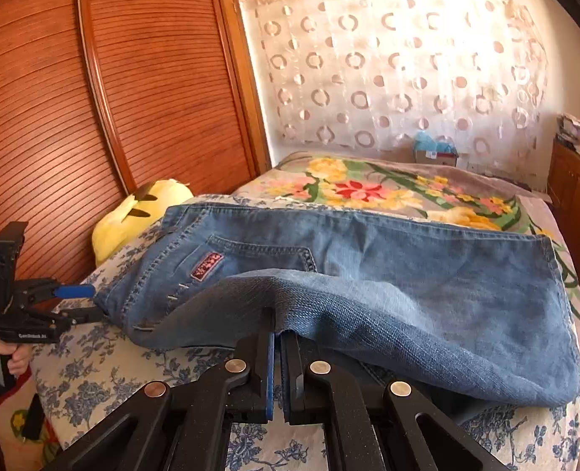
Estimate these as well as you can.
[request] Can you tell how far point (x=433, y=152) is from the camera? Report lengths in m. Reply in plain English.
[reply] It's 1.516 m away.
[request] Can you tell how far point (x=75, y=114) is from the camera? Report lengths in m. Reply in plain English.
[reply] It's 0.558 m away.
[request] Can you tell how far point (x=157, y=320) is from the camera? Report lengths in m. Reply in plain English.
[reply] It's 0.215 m away.
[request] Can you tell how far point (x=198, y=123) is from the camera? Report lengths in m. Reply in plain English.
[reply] It's 0.998 m away.
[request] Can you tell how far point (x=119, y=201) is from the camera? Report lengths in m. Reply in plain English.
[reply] It's 0.785 m away.
